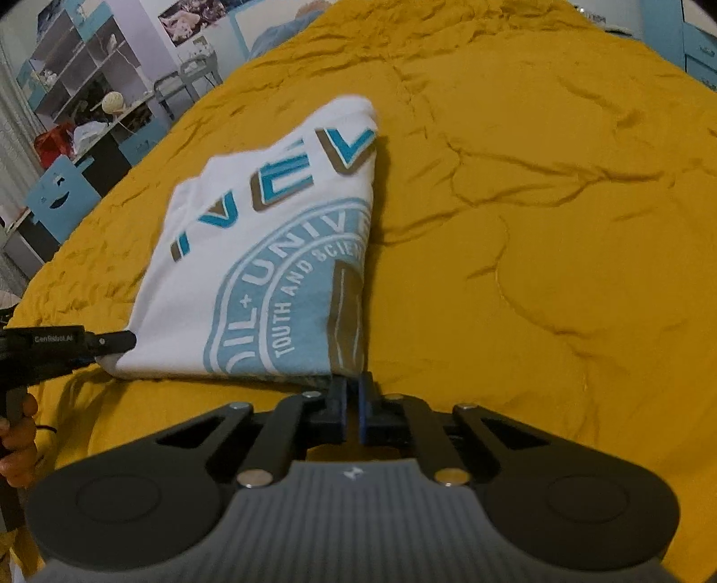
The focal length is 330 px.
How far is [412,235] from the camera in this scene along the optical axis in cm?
21.3

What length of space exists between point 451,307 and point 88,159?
2376 millimetres

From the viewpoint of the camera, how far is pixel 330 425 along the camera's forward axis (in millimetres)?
92

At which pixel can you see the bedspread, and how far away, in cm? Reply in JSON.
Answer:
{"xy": [537, 202], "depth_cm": 19.3}

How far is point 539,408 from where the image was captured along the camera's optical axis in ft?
0.39

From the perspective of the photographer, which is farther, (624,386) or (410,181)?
(410,181)

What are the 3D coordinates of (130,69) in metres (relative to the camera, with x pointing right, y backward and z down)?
(-1.432, -1.356, -1.495)

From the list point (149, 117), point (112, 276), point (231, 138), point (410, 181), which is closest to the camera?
point (410, 181)

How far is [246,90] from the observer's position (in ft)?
2.79

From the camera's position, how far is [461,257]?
0.19m

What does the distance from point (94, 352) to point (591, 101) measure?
53.9 centimetres

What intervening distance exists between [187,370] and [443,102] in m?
0.39

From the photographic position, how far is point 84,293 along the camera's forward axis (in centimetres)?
35.8

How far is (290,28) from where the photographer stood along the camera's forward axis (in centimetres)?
102.9

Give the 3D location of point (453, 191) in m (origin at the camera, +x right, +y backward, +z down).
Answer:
(0.074, -0.229, -0.083)

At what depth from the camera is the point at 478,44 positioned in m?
0.54

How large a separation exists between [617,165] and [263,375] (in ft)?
0.95

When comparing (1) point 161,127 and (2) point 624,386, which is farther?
(1) point 161,127
